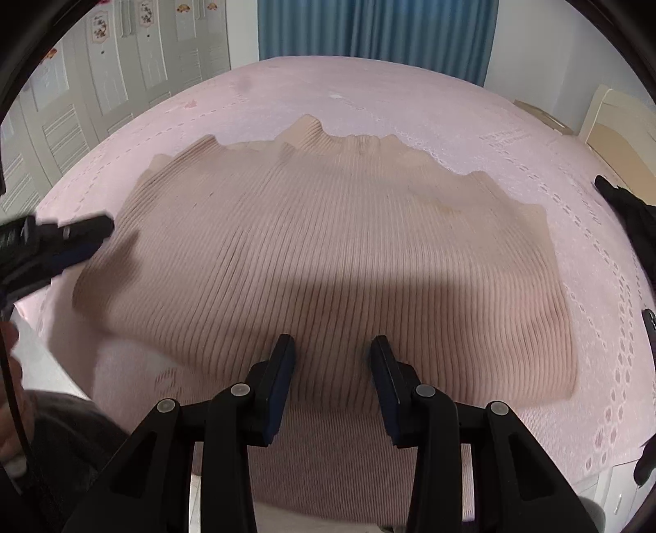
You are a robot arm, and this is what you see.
the spot at pixel 460,253 depth: 5.8 inches.
pixel of the pink bed: 410,94
